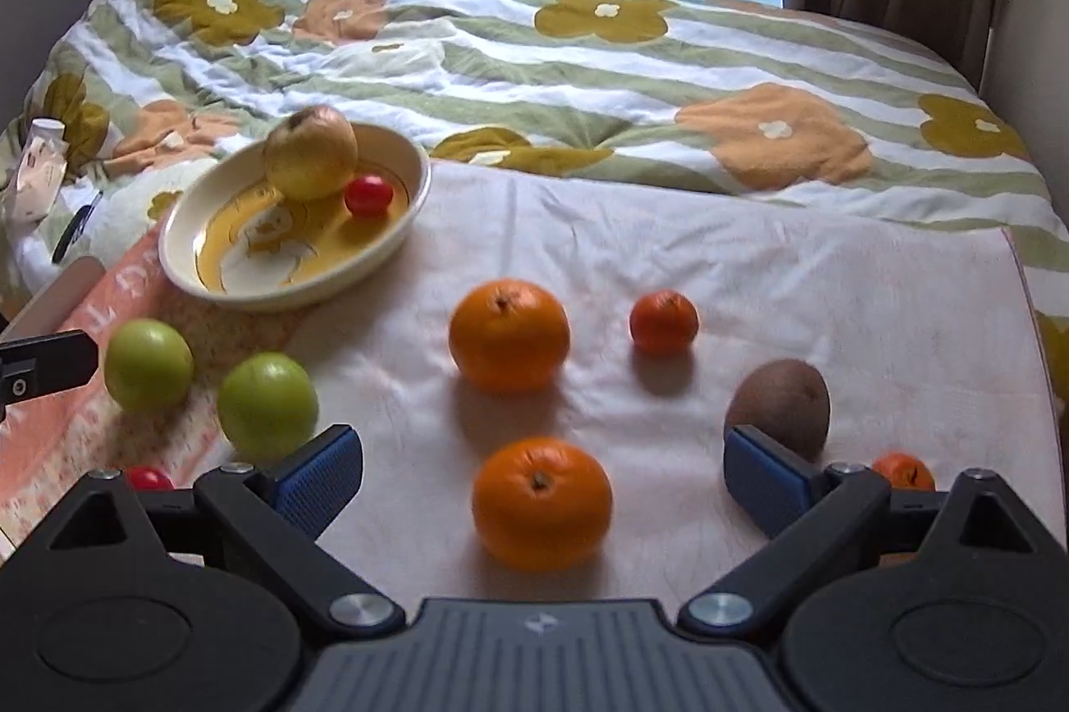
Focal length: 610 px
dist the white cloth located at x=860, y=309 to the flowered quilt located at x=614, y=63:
75.2 centimetres
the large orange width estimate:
5.7 centimetres
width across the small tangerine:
3.7 centimetres
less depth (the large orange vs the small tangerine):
the large orange
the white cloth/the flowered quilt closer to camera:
the white cloth
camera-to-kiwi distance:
25.9 centimetres
